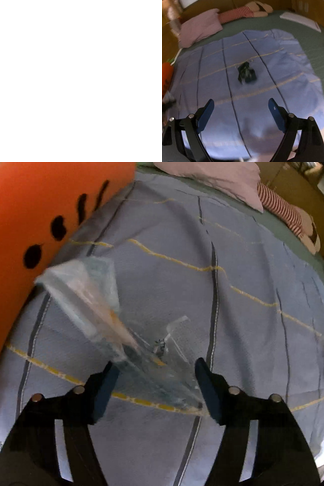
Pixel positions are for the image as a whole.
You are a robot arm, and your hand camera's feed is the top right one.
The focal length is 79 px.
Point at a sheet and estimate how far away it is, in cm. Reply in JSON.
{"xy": [288, 74], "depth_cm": 26.7}
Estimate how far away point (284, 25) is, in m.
0.49
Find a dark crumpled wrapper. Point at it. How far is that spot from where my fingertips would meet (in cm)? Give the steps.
Where the fingertips would meet: pixel (242, 100), depth ≈ 12.9 cm
Dark crumpled wrapper: pixel (246, 73), depth ≈ 26.3 cm
Ahead = object depth − fingertip depth = 26.3 − 12.9 = 13.4 cm
Right of the fingertips ≈ 1.3 cm
Down from the fingertips ≈ -5.3 cm
Distance = √(ahead² + right² + down²) = √(13.4² + 1.3² + (-5.3)²) = 14.5 cm
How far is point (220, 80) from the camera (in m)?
0.33
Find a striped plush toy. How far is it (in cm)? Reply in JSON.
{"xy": [243, 14], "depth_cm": 70.2}
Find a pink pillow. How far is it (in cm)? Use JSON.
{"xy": [200, 29], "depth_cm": 61.3}
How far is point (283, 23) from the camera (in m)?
0.52
